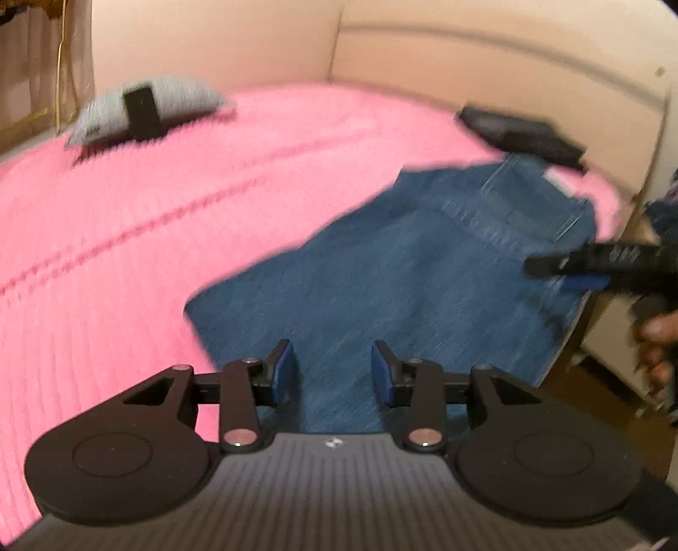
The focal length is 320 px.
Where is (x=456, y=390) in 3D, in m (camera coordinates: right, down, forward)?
(0.038, 0.036, 0.094)

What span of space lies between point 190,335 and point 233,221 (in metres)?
0.16

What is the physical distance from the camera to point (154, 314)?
0.713 feet

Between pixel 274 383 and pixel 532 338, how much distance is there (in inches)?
7.56

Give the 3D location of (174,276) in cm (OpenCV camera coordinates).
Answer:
(-14.5, -0.3, 25.3)

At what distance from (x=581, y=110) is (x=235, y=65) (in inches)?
52.30

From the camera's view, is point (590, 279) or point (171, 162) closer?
point (590, 279)

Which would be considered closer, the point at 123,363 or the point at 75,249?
the point at 123,363

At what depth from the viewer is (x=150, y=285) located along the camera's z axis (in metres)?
0.24

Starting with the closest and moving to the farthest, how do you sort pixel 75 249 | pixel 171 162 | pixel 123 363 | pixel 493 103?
1. pixel 123 363
2. pixel 75 249
3. pixel 171 162
4. pixel 493 103

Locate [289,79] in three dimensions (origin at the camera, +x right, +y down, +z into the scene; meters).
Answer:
(-0.240, -0.960, 1.281)

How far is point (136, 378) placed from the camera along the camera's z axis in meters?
0.17

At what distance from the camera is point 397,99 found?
3.603ft

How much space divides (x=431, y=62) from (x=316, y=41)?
1.996 ft

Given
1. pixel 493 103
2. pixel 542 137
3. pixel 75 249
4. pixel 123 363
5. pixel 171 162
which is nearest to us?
pixel 123 363

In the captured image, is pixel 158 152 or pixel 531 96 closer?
pixel 158 152

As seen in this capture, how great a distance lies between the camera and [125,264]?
0.26 meters

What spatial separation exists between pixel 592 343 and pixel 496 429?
3.117 ft

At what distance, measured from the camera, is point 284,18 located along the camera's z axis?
3.415ft

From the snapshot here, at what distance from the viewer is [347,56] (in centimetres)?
128.8

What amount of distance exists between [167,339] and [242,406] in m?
0.16

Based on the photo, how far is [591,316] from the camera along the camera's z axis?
2.435 ft

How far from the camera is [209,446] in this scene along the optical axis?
60 mm
